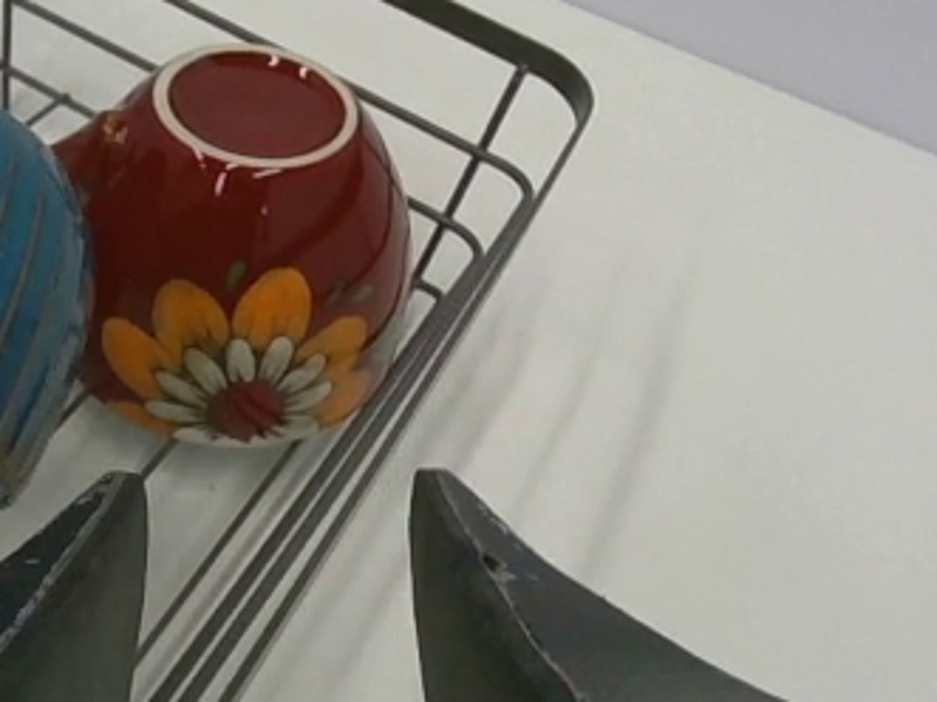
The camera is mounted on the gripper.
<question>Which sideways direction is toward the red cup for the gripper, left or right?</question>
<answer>Left</answer>
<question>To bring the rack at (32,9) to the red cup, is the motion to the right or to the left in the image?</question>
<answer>Right</answer>
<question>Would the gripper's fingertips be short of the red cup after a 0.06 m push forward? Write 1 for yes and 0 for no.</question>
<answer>1</answer>
